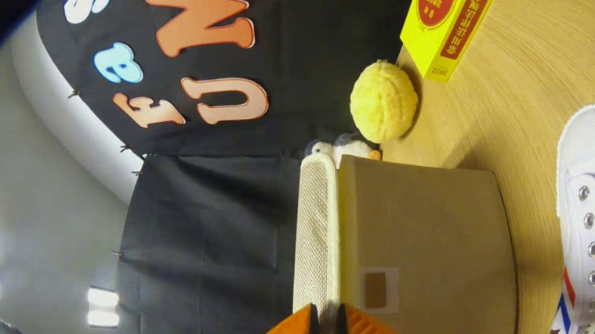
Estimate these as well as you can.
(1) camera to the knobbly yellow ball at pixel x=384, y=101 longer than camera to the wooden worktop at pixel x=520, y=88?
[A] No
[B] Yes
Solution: [B]
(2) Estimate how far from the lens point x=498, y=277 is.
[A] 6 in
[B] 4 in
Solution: [A]
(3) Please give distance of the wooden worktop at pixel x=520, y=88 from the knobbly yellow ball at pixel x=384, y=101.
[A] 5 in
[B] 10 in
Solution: [B]
